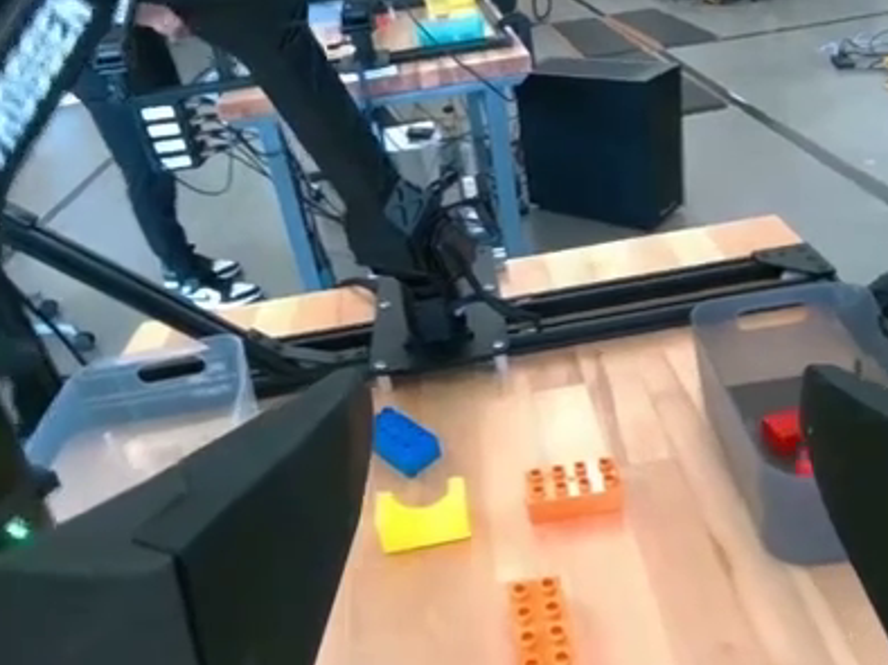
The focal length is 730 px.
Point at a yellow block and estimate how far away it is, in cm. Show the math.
Pixel: (413, 528)
Edge pixels: (375, 524), (466, 506)
Span in pixels = √((466 - 375)² + (524 - 506)²) = 93 px
True span ≈ 6.4 cm
Depth = focal length × true span / span in pixels = 730 × 6.4 / 93 = 50.2 cm
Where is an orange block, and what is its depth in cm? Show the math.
Pixel: (542, 634)
Edge pixels: (515, 641), (571, 634)
Span in pixels = √((571 - 515)² + (641 - 634)²) = 56 px
True span ≈ 3.2 cm
Depth = focal length × true span / span in pixels = 730 × 3.2 / 56 = 41.7 cm
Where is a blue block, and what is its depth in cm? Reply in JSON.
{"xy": [406, 445], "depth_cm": 56.3}
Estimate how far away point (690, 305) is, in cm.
68.4
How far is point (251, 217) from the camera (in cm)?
298.5
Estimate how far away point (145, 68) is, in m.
1.800
